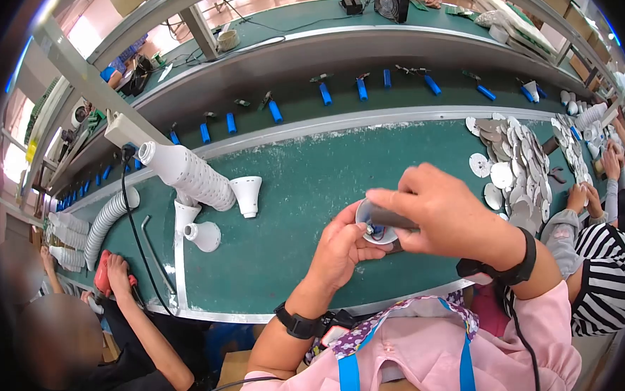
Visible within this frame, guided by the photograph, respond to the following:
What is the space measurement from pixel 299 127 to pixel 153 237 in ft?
1.569

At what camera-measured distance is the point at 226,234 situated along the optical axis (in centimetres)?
42.7

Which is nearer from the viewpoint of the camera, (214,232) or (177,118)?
(214,232)

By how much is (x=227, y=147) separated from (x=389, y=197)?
42.4 centimetres

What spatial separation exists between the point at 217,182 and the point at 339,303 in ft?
1.037

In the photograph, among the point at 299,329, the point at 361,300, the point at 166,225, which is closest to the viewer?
the point at 299,329

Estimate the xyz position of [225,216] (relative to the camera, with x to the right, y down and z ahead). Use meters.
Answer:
(-0.189, 0.045, 0.442)

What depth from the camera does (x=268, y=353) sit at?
0.247 meters

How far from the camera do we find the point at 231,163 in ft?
1.589

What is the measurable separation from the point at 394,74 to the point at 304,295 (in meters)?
0.581

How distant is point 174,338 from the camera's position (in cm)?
51.4

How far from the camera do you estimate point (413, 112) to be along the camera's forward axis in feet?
1.491

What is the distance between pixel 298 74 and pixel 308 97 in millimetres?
76

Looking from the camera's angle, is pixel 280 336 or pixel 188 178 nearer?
pixel 280 336

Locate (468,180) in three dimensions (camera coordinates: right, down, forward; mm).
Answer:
(343, -34, 388)

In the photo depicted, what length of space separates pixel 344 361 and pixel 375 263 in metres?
0.214

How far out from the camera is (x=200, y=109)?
1.827ft

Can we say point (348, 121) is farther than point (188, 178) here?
Yes

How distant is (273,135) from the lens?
486 mm

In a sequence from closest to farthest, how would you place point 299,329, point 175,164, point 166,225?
point 299,329 < point 175,164 < point 166,225

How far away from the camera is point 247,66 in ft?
1.667

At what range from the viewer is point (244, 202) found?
1.330 feet

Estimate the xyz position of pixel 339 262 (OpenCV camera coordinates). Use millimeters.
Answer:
(31, 78, 248)
